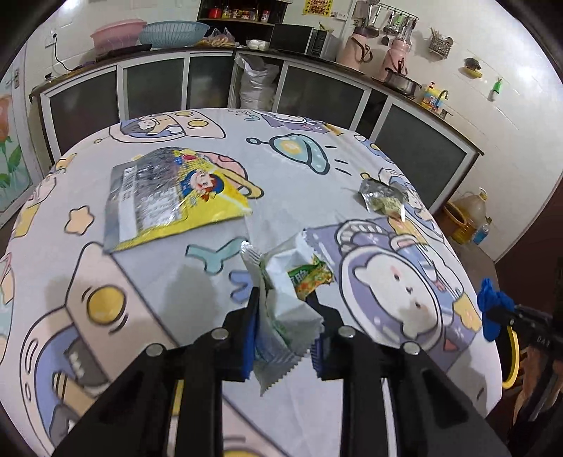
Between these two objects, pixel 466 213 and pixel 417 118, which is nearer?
pixel 417 118

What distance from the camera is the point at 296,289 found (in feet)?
0.373

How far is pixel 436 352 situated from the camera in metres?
0.194

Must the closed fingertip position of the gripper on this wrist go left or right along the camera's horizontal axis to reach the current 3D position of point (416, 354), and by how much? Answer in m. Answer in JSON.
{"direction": "right", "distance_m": 0.050}

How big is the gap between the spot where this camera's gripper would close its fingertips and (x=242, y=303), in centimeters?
7.7

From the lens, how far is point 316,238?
27.3 cm

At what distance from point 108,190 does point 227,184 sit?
0.184 meters

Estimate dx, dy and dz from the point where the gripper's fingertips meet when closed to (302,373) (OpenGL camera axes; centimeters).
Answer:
(1.8, -8.1, -3.0)

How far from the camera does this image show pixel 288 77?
1172 millimetres

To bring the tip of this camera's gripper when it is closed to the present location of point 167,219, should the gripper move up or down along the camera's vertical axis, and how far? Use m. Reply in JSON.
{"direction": "up", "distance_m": 0.056}

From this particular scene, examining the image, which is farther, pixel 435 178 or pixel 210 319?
pixel 435 178

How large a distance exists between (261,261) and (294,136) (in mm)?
434

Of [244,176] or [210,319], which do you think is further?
[244,176]

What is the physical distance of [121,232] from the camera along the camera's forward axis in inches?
7.91

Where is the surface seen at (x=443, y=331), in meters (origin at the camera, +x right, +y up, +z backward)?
(0.226, -0.128, -0.217)

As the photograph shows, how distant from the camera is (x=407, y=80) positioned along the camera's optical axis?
85.7 centimetres

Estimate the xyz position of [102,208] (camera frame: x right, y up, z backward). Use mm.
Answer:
(-239, 42, -214)

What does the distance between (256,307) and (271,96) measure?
66.56 inches

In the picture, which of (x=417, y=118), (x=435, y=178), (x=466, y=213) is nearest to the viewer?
(x=417, y=118)

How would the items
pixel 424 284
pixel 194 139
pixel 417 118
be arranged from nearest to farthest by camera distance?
1. pixel 424 284
2. pixel 194 139
3. pixel 417 118

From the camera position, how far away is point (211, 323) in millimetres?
174

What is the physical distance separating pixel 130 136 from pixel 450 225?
170.3 centimetres

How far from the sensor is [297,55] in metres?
1.114

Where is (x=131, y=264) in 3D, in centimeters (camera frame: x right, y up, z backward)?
(-15.6, -2.6, -18.6)

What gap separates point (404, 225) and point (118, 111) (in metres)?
1.384

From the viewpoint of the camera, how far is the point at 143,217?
21.1 centimetres

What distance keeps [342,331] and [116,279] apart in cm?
21.1
